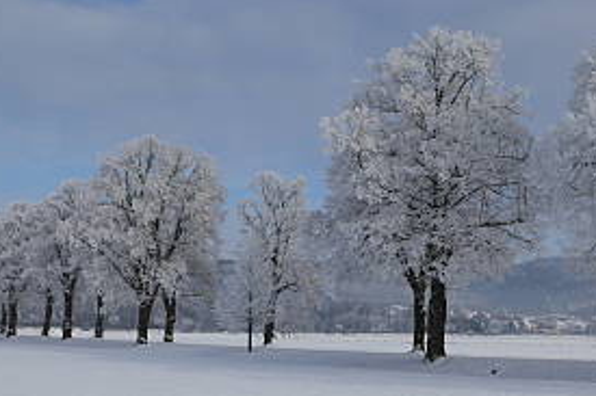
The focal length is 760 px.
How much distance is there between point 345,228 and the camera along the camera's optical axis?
1258 inches

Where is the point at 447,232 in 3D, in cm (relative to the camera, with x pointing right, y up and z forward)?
(600, -140, 2998)

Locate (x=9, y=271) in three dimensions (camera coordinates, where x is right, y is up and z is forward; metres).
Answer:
(-27.25, -7.11, 74.92)

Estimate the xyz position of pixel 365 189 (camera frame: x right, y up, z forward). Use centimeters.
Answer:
(278, 34, 3115)

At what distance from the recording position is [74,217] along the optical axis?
195ft

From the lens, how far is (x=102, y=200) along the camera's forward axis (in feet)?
178

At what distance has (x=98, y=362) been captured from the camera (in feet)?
122

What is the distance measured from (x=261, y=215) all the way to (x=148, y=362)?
16837 mm

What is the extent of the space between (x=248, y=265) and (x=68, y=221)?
15267 mm

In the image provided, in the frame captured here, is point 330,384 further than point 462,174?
No

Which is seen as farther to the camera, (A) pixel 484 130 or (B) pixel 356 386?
(A) pixel 484 130

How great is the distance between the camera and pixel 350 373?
30246 mm

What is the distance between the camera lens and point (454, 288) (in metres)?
34.6

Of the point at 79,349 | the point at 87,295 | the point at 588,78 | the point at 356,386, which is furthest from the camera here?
the point at 87,295

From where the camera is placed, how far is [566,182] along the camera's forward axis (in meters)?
26.7

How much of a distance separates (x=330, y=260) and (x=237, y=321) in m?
27.9

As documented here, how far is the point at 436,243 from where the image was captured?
30.2 metres

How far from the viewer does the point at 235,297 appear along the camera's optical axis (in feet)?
179

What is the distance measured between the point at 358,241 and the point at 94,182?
2858 cm

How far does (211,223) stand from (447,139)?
26848mm

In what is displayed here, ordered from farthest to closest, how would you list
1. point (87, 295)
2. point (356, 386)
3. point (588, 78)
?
point (87, 295)
point (588, 78)
point (356, 386)

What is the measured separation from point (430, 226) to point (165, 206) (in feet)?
88.5

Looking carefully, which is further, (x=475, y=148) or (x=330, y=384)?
(x=475, y=148)
